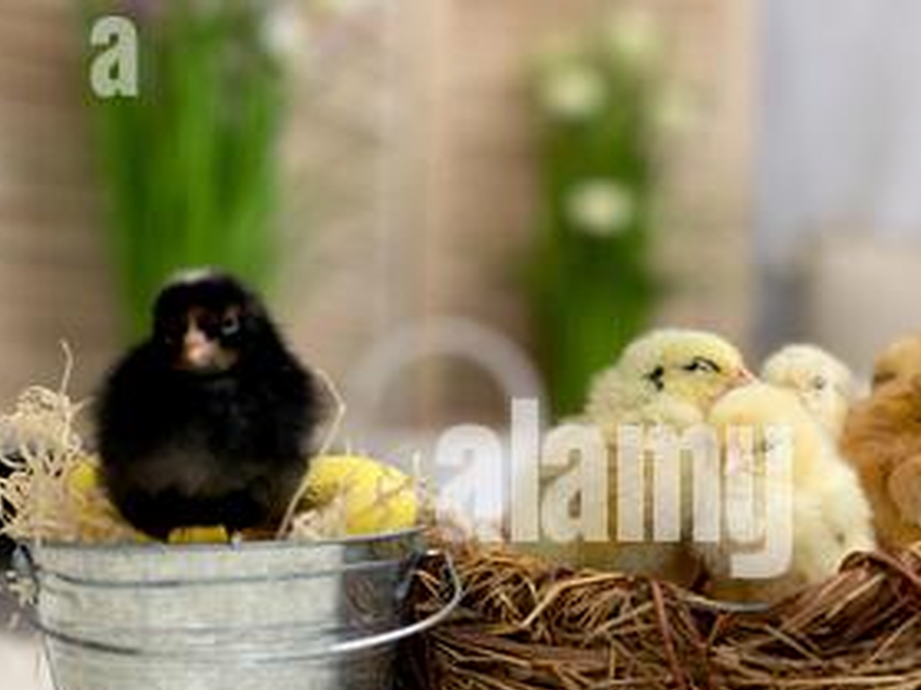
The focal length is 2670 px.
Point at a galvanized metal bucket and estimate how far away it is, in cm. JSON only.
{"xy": [222, 675], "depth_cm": 81.1}
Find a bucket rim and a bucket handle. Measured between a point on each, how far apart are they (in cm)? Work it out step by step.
Bucket rim: pixel (216, 543), depth ~ 80.5 cm
Bucket handle: pixel (272, 658), depth ~ 81.1 cm
Difference in the image plane ~ 3.9 cm
Depth difference = 81.1 - 80.5 = 0.6 cm
Distance = sqrt(difference in the image plane**2 + depth difference**2) = sqrt(3.9**2 + 0.6**2) = 3.9 cm
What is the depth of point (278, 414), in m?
0.81
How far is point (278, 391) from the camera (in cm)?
81.2
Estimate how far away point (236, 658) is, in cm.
80.8
